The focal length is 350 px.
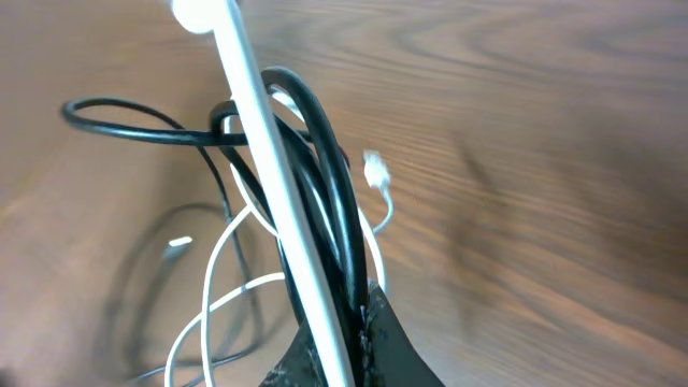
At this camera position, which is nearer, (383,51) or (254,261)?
(254,261)

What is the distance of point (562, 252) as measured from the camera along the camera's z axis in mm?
247

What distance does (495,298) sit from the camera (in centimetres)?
25.5

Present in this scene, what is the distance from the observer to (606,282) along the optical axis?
22.9 centimetres

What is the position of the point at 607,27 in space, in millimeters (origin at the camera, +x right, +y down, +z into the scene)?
(233, -143, 301)

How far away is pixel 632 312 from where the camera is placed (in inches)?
8.55

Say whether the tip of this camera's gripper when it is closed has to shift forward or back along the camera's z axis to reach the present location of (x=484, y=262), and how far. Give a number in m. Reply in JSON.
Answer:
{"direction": "forward", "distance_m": 0.174}

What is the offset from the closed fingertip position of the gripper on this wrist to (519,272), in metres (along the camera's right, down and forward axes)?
(0.132, 0.024, 0.160)

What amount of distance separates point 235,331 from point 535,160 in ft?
1.038

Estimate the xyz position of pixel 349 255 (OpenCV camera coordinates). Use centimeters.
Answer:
(0.2, 1.4, 7.9)

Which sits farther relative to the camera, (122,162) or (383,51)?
(122,162)

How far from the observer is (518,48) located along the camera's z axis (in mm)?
332

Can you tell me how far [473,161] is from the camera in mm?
306

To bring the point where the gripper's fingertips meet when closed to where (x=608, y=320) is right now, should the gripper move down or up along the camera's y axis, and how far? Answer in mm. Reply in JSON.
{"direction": "down", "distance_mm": 48}

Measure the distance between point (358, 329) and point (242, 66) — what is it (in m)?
0.061

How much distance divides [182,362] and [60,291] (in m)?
0.297

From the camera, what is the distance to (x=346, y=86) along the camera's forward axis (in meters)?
0.418

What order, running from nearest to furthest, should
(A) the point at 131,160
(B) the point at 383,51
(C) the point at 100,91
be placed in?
(B) the point at 383,51, (A) the point at 131,160, (C) the point at 100,91

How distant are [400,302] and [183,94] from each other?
50.9cm

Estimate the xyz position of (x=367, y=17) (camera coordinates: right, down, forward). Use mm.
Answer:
(34, -228, 453)

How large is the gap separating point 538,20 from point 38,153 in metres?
0.949

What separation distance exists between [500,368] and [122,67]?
0.888 meters

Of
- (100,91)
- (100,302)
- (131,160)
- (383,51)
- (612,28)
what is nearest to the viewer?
(612,28)

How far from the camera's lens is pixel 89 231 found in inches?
21.51

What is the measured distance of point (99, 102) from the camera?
72.7 cm

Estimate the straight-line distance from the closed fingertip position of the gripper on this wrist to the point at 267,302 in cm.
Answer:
26.9

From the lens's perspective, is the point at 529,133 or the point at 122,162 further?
the point at 122,162
